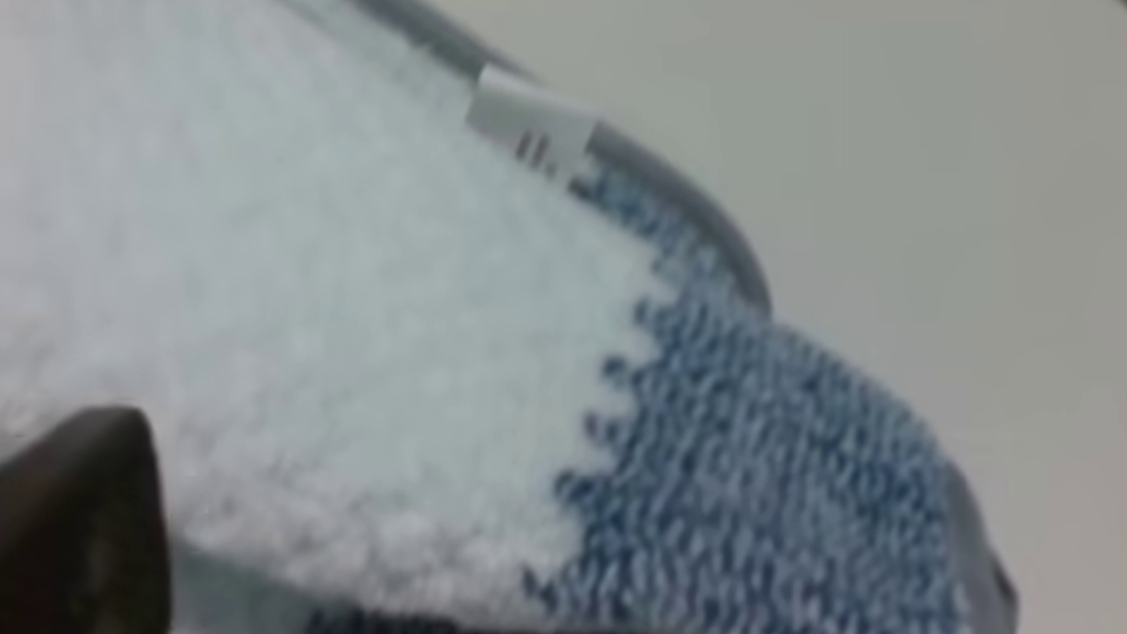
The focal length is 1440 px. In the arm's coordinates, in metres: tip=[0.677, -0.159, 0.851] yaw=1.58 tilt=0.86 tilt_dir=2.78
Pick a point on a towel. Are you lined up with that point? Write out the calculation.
Towel: at (443, 384)
Spot straight below the gripper: (555, 541)
Offset right in the picture ≈ -0.011 m
Offset up in the picture ≈ 0.017 m
Picture right, in the arm's axes = (cos(yaw), sin(yaw)) = (cos(1.58), sin(1.58)) = (-0.009, 1.000)
Picture up, in the arm's axes = (-sin(yaw), cos(yaw)) = (-1.000, -0.009)
Move = offset right · picture right + offset up · picture up = -0.011 · (-0.009, 1.000) + 0.017 · (-1.000, -0.009) = (-0.017, -0.011) m
Target = tip + move = (0.677, -0.159) + (-0.017, -0.011) = (0.660, -0.170) m
Distance to move = √((-0.017)² + (-0.011)²) = 0.02025 m
Lined up (within 0.02 m)? 0.02025 ≥ 0.02, so no
